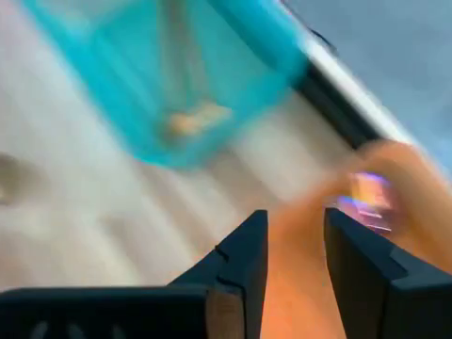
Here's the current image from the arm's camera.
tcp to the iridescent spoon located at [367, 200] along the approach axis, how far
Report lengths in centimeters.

7.0 centimetres

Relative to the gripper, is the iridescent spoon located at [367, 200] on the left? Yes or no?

No

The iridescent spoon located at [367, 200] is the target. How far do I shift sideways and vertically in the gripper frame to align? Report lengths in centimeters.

4.9 centimetres to the right, 2.5 centimetres down

